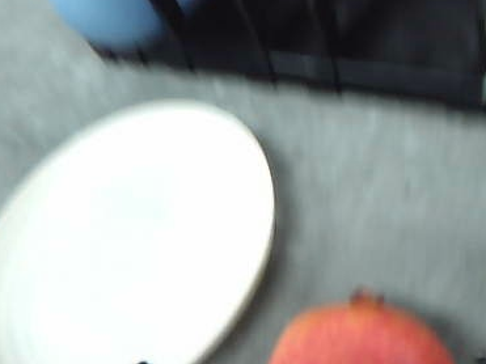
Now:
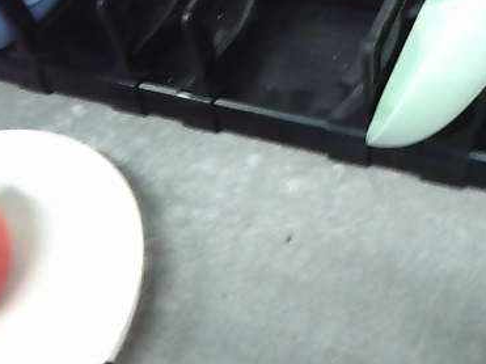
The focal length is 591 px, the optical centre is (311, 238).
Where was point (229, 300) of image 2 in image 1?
[351, 246]
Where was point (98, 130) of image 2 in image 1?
[235, 99]
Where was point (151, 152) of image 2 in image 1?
[281, 115]
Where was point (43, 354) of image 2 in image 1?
[193, 294]
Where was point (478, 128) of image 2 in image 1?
out of view
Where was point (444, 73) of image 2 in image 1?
out of view
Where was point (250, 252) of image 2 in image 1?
[371, 202]
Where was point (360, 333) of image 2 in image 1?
[477, 275]
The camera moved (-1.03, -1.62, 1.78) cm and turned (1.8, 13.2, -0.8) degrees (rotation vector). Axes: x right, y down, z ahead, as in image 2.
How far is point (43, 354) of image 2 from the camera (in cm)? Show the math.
Match in image 1: (193, 294)
Lens distortion: small
Without the rotation = (193, 294) rotated by (-1.8, -13.2, 0.8) degrees = (40, 315)
Shift in y = 315 - 354 = -39 px
Pixels from centre = 315 - 238 = 77 px
Depth = (focal length · move down - pixels from centre · move ahead) / shift = (591 · (-1.62) - 77 · 1.78) / (-39) = (-957.42 - 137.06) / (-39) = -1094.48 / (-39) = 28.1 cm
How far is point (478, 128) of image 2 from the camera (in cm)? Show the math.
Match in image 1: out of view, so can't triangulate
Depth by eye ≈ 27.8 cm
